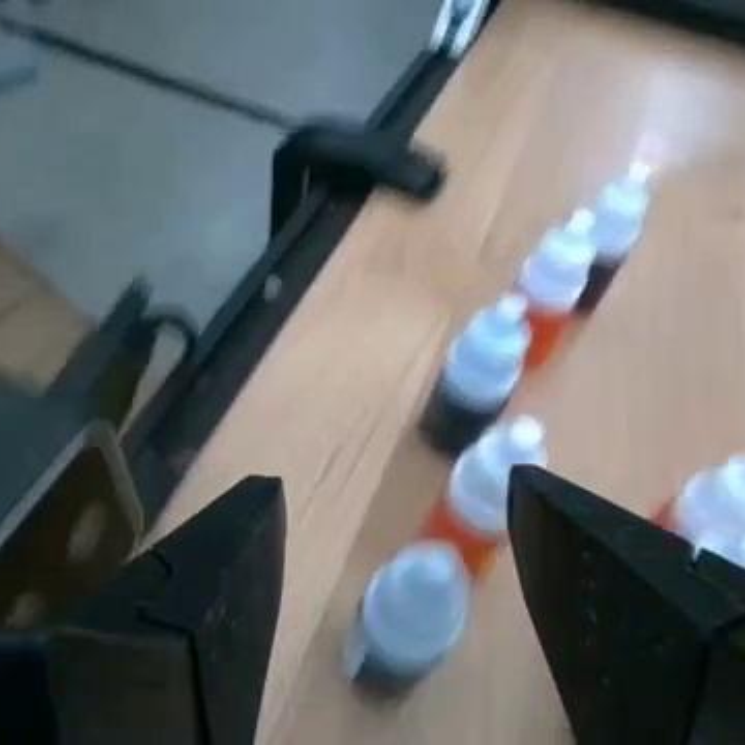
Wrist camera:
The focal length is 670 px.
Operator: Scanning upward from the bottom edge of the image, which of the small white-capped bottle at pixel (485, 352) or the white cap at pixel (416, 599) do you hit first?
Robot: the white cap
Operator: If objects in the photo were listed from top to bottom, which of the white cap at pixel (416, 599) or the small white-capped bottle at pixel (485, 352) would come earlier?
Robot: the small white-capped bottle
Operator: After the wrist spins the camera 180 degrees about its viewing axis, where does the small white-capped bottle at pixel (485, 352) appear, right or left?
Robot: left
